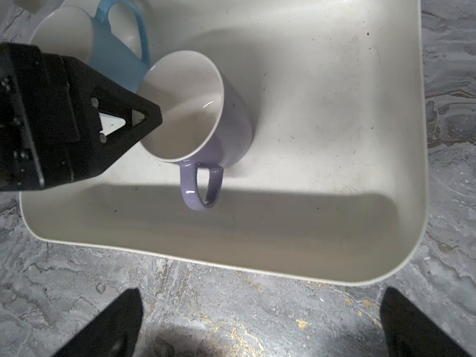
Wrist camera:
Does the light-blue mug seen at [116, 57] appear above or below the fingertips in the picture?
above
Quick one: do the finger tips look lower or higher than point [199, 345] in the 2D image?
higher
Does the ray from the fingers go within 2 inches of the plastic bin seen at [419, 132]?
no
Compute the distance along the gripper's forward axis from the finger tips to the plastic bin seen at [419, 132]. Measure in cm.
9.1 centimeters
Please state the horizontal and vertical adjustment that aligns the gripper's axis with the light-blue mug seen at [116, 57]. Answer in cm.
left by 13.9 centimeters / up by 5.5 centimeters
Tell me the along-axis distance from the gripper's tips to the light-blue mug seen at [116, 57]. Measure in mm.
206 millimeters
